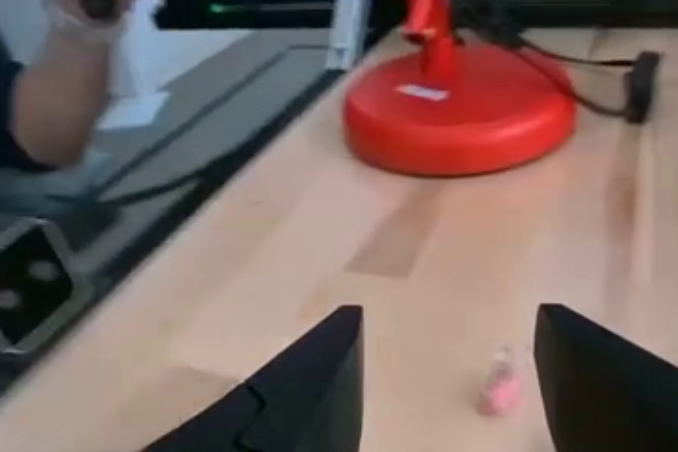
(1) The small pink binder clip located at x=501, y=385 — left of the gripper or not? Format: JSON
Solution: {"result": false}
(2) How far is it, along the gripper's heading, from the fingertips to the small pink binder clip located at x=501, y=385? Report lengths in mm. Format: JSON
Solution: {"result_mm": 83}
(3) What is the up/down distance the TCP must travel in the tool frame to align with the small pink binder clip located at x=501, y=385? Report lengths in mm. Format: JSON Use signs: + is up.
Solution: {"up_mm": -71}
